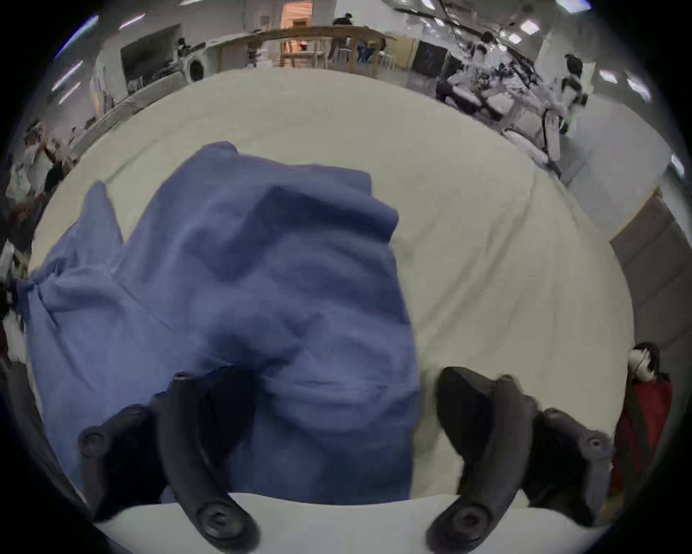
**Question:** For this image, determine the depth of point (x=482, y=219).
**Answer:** The depth of point (x=482, y=219) is 5.8 in.

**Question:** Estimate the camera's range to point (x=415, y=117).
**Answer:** Point (x=415, y=117) lies at roughly 9.8 in from the camera.

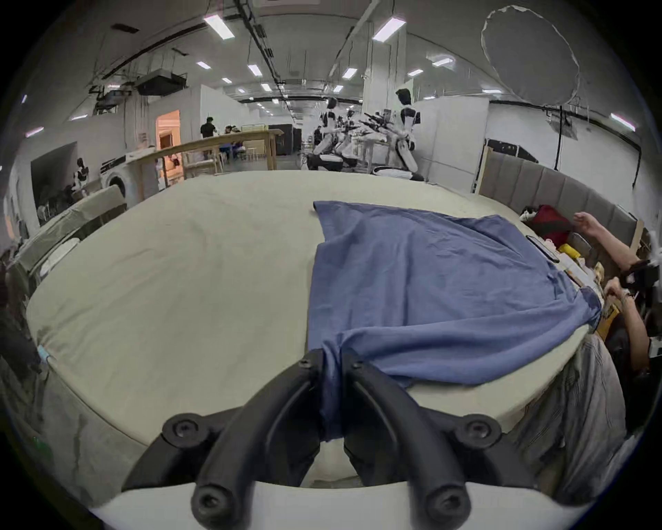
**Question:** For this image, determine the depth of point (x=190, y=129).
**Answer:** The depth of point (x=190, y=129) is 165.8 in.

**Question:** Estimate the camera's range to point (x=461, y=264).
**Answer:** Point (x=461, y=264) lies at roughly 10.7 in from the camera.

